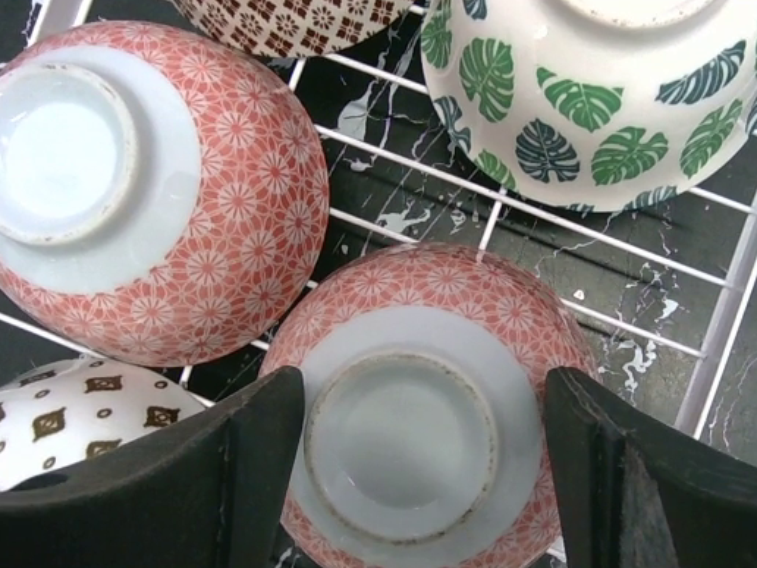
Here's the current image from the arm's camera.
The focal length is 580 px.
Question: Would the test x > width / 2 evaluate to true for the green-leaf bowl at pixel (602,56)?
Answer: yes

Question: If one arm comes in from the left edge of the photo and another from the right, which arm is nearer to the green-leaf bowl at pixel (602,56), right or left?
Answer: right

